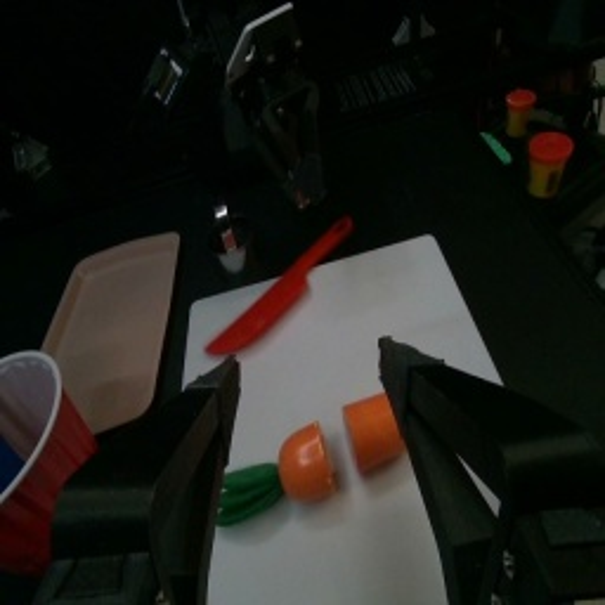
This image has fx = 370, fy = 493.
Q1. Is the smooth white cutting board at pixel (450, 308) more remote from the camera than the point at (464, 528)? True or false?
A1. true

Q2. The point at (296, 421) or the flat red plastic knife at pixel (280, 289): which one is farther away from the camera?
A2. flat red plastic knife at pixel (280, 289)

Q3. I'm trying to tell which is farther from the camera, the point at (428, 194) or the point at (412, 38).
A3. point at (412, 38)

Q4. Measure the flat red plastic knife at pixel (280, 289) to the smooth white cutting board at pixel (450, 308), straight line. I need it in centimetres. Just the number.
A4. 16.6

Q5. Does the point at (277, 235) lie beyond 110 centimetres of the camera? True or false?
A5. false

